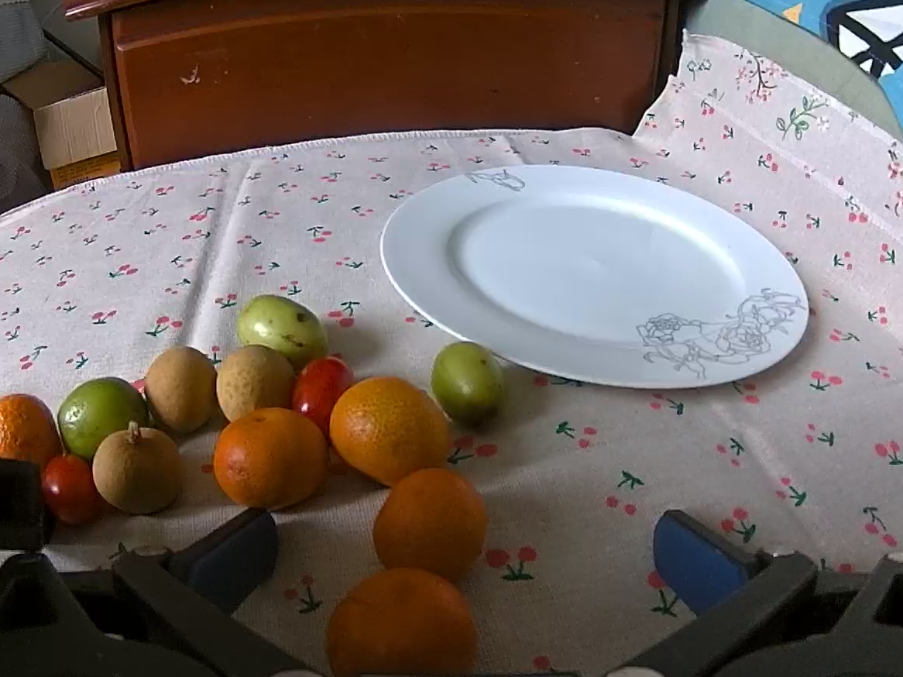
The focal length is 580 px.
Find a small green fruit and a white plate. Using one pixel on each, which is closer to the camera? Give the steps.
Small green fruit: at (468, 383), depth ~ 18.0 cm
White plate: at (767, 293), depth ~ 24.4 cm
Depths: 18.0 < 24.4
Answer: small green fruit
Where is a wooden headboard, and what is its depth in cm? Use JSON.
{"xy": [388, 62], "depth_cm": 37.8}
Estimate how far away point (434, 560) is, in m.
0.130
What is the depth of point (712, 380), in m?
0.189
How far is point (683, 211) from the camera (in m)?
0.306
